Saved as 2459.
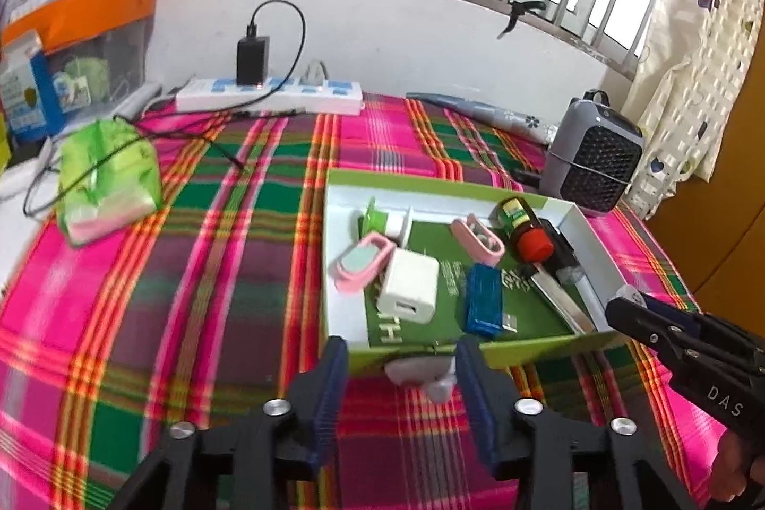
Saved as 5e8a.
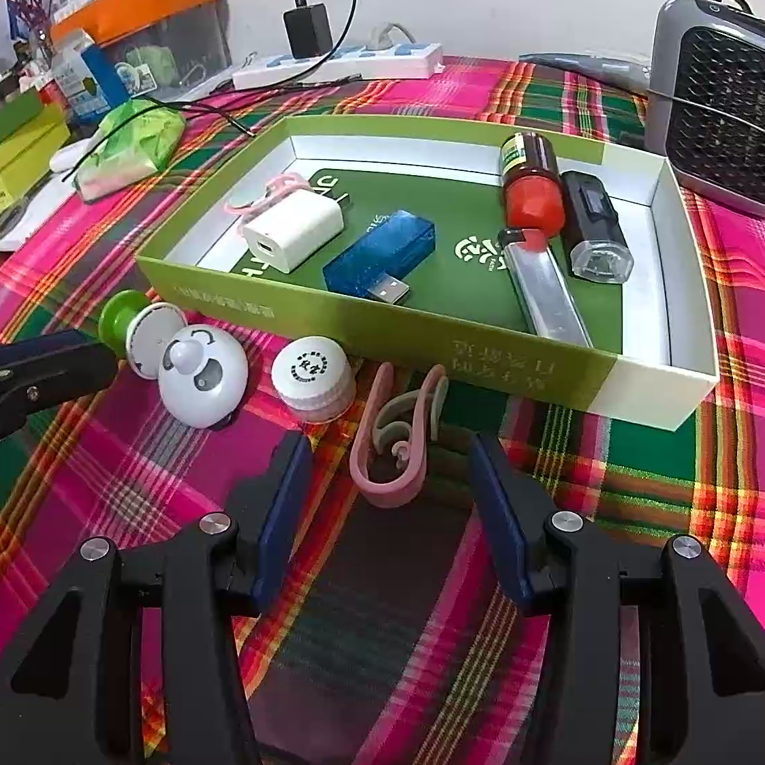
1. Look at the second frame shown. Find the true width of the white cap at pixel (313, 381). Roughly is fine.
Somewhere near 0.03 m.
